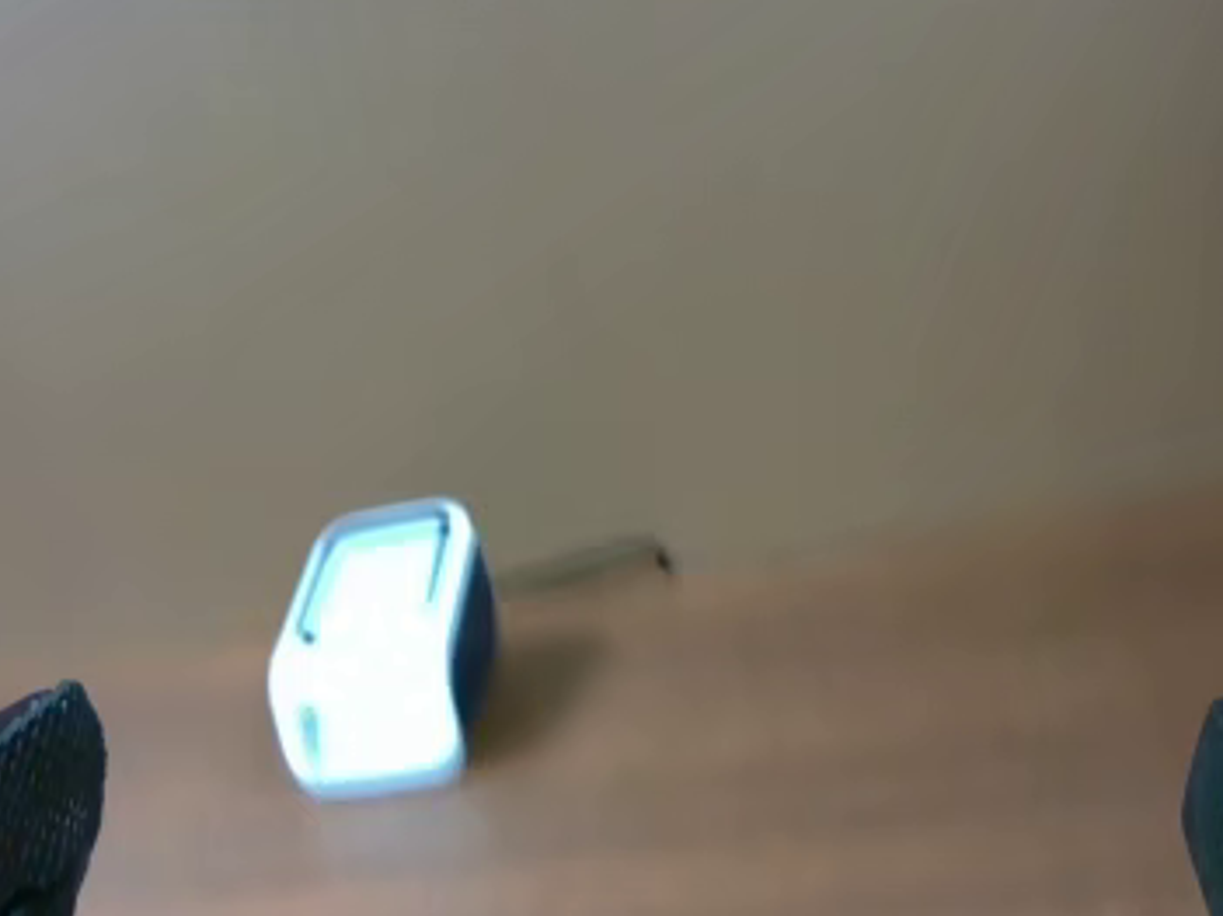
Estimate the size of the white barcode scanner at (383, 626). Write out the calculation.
Real span ≈ 14.7 cm
Edge pixels: (383, 506), (383, 792)
Span in the image = 792 - 506 = 286 px
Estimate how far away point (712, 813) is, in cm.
45.4
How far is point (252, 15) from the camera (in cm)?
60.8
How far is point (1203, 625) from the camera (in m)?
0.49
